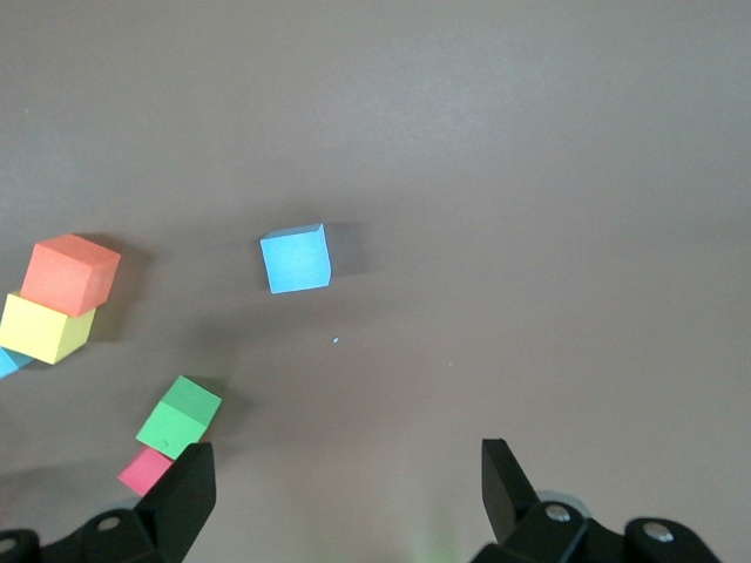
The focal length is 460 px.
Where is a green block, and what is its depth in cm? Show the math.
Location: (183, 413)
Endpoints: (157, 405), (203, 435)
Apparent size = sqrt((203 - 157)^2 + (435 - 405)^2) = 55 px
Real size ≈ 6.1 cm
Depth = focal length * real size / apparent size = 460 * 6.1 / 55 = 51.0 cm
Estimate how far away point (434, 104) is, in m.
0.487
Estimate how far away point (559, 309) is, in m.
0.556
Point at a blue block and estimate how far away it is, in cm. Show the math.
Location: (296, 252)
Endpoints: (265, 264), (327, 254)
Apparent size = sqrt((327 - 265)^2 + (264 - 254)^2) = 63 px
Real size ≈ 6.5 cm
Depth = focal length * real size / apparent size = 460 * 6.5 / 63 = 47.5 cm
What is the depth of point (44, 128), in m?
0.478
